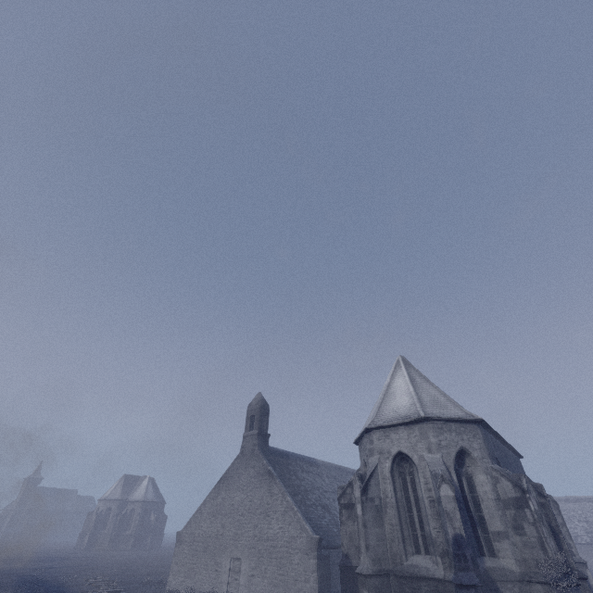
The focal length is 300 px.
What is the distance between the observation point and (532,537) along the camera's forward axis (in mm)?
10672

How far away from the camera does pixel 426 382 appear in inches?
643

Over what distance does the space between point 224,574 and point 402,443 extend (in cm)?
1619

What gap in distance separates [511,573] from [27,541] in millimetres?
114806

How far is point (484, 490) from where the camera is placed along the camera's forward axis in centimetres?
1211

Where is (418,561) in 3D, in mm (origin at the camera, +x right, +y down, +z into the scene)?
(4639, 10072, 11289)

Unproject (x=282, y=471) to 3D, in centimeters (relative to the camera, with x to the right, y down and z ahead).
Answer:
(-109, 1321, 2242)

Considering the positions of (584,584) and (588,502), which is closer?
(584,584)

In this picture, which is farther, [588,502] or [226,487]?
[588,502]

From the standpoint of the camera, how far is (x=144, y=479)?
63156 mm

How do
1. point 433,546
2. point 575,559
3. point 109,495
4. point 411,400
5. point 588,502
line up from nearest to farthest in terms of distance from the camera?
point 433,546 → point 411,400 → point 575,559 → point 588,502 → point 109,495

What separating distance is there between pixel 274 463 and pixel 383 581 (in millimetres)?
12959

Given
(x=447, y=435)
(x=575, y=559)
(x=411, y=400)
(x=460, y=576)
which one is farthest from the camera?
(x=575, y=559)

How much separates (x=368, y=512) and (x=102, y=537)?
221 feet

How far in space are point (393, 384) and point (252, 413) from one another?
13.7 m

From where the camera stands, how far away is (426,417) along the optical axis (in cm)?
1325

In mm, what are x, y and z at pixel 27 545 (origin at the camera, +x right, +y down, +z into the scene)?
(-57306, 52966, 63125)

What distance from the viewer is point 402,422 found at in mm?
13758

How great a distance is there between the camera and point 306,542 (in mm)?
16828

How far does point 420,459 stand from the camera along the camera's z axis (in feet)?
41.8

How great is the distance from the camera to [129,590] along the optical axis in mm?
20812

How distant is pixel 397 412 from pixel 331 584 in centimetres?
1101
